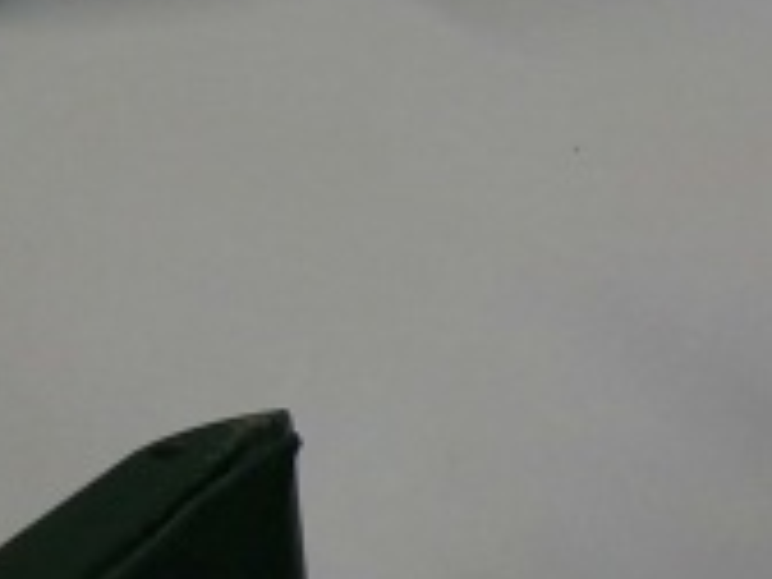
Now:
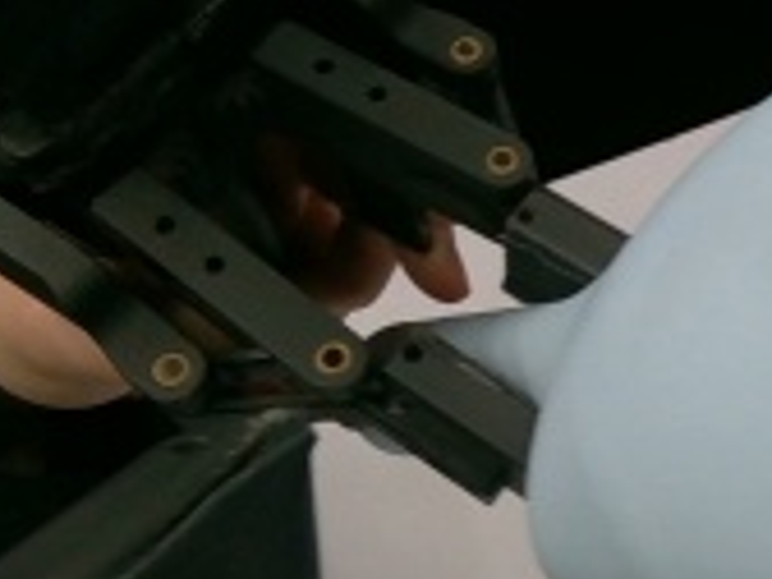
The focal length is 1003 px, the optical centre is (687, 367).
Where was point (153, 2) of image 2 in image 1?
out of view
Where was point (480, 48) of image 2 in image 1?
out of view
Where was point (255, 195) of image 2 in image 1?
out of view
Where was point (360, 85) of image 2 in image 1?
out of view
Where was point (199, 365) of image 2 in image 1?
out of view
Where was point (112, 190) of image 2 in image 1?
out of view
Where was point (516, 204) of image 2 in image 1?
out of view
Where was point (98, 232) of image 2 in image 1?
out of view
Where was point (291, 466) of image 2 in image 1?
on the gripper
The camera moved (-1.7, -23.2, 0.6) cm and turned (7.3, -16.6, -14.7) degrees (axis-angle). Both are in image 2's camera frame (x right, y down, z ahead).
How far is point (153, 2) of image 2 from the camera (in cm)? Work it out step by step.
Match in image 1: out of view, so can't triangulate
Depth by eye ≈ 15.7 cm
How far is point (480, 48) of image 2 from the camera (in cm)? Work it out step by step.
Match in image 1: out of view, so can't triangulate
Depth by eye ≈ 16.8 cm
